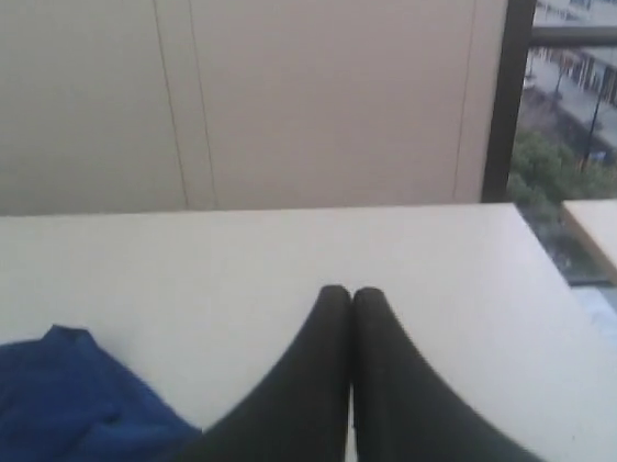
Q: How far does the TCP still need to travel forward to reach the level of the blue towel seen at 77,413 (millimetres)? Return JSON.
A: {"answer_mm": 250}
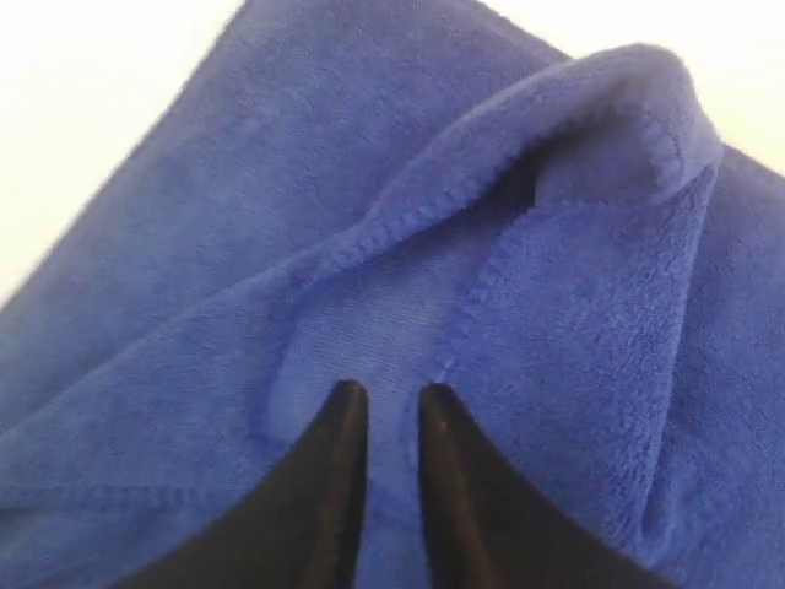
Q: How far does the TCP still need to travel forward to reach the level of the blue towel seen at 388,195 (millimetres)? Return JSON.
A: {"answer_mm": 77}
